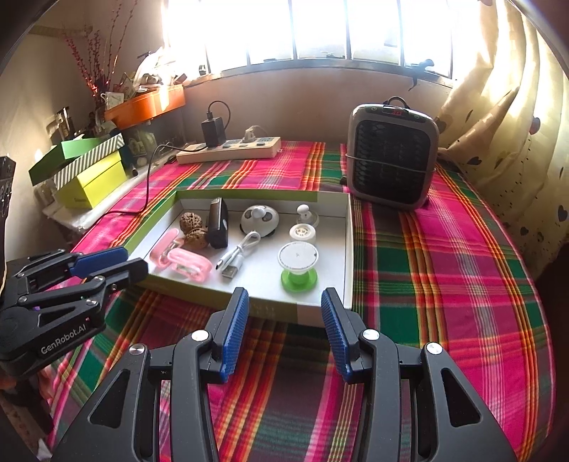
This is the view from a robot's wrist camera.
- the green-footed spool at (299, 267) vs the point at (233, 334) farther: the green-footed spool at (299, 267)
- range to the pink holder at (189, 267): 19.1 cm
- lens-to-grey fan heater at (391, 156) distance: 22.4 cm
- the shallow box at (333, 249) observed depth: 22.3 cm
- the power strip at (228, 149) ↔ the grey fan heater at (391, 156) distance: 34.0 cm
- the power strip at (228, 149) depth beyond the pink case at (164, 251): 22.4 cm
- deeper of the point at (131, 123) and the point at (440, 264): the point at (131, 123)
